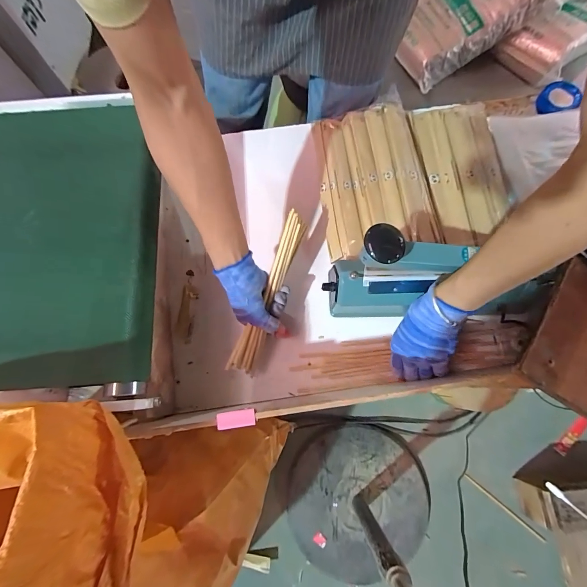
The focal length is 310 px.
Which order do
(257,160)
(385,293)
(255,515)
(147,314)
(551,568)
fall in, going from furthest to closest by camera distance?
(551,568)
(255,515)
(257,160)
(385,293)
(147,314)

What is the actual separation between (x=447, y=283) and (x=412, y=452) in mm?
701

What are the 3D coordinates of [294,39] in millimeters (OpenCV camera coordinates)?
(2, -415, 506)

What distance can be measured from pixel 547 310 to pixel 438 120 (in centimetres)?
37.9

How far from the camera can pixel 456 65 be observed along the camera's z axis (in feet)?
3.903

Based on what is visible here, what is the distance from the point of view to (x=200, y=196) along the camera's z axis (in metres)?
0.346

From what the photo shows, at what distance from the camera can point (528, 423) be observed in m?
0.882

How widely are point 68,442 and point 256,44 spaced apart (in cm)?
61.2

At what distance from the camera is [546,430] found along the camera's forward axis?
0.892m

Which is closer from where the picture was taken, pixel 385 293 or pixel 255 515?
pixel 385 293

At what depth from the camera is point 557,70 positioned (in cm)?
112.8

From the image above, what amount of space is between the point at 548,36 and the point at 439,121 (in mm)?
1061

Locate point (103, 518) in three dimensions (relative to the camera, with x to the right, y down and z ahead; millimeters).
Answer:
(-165, 195, 269)

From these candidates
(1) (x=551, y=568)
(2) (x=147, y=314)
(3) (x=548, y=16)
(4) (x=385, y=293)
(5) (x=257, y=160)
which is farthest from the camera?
(3) (x=548, y=16)

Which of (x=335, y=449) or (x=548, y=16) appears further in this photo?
(x=548, y=16)

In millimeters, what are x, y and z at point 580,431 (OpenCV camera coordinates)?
(829, 398, 896)

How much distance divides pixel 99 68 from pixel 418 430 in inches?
59.49

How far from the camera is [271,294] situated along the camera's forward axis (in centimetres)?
44.8

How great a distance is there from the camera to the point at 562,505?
28.15 inches

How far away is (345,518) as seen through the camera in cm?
81.6

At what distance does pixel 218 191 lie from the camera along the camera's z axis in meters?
0.355

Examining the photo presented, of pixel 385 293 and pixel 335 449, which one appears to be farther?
pixel 335 449

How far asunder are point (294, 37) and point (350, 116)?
14.9 centimetres
